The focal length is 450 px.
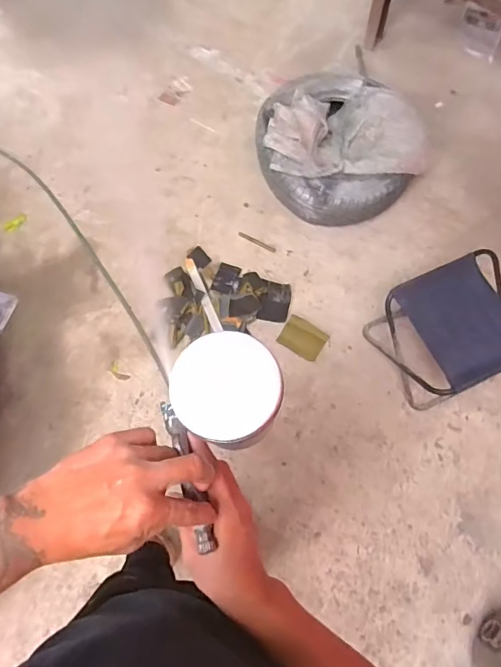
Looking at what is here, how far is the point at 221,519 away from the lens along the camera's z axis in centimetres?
40.2

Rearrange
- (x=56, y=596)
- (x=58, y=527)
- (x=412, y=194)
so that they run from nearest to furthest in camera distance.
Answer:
1. (x=58, y=527)
2. (x=56, y=596)
3. (x=412, y=194)

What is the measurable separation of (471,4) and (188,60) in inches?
44.47

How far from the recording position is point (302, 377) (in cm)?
139.7

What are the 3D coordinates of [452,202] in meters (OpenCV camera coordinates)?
(0.727, -0.474, 1.618)

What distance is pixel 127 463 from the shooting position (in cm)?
33.6

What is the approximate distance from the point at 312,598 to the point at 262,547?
181 mm

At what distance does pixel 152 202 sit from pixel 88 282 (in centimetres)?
36.6

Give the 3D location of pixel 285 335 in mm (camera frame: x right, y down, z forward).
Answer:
(111, 6, 1427)

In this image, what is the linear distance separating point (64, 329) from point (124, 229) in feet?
1.32

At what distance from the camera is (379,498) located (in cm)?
128.4

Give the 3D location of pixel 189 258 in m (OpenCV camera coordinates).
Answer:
(-0.205, -0.253, 1.515)

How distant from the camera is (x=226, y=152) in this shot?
1641mm

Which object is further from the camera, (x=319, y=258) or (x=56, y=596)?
(x=319, y=258)

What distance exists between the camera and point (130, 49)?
185.3 cm

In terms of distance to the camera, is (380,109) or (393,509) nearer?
(393,509)

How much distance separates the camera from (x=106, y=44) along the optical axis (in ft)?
6.09

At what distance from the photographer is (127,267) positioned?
1517mm

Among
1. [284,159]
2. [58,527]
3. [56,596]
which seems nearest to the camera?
[58,527]

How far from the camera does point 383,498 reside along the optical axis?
1.29m

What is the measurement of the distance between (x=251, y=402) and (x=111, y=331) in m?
1.23

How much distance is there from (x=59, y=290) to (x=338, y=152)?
1093 mm

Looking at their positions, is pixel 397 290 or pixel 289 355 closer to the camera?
pixel 397 290
